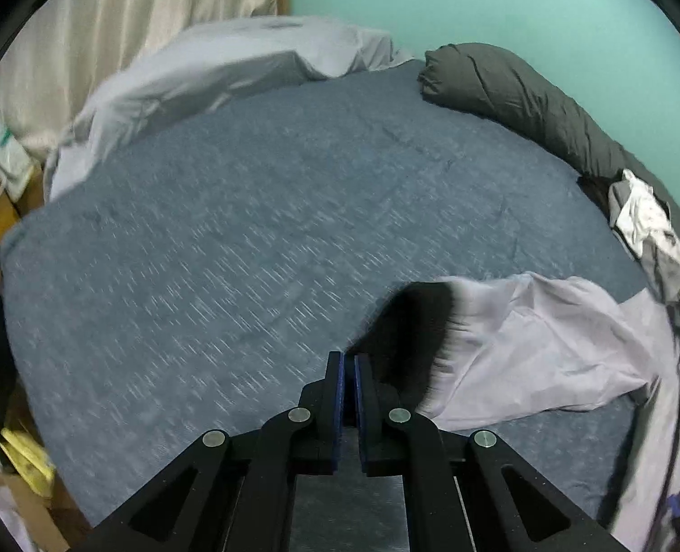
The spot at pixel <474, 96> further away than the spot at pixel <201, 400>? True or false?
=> true
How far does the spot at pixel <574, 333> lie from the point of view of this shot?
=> roughly 0.203 meters
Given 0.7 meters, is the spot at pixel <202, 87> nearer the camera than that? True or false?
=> true
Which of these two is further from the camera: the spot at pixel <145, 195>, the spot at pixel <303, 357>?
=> the spot at pixel <145, 195>
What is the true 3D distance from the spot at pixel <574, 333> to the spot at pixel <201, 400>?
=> roughly 0.338 meters
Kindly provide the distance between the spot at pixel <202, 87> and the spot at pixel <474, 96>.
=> roughly 0.632 meters
